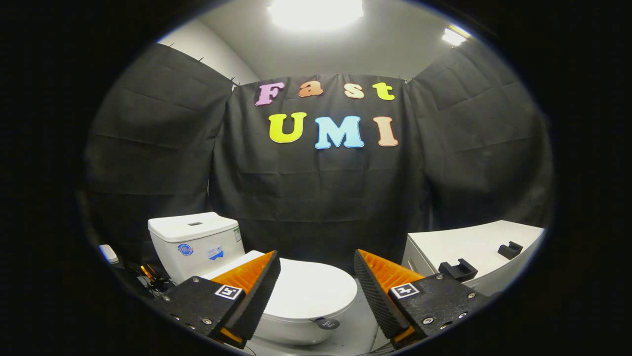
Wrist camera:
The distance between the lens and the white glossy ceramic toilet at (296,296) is 32.2 cm.
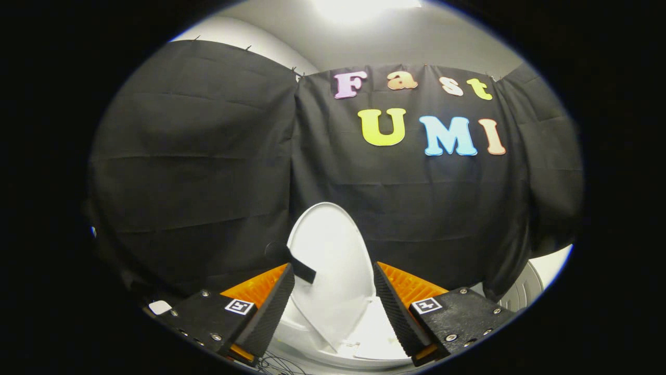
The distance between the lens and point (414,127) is 91.0 cm.
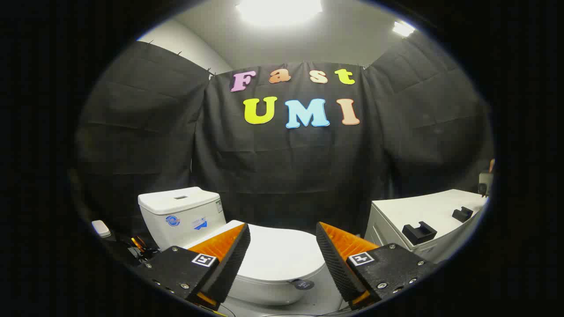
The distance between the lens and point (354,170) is 108.5 cm.
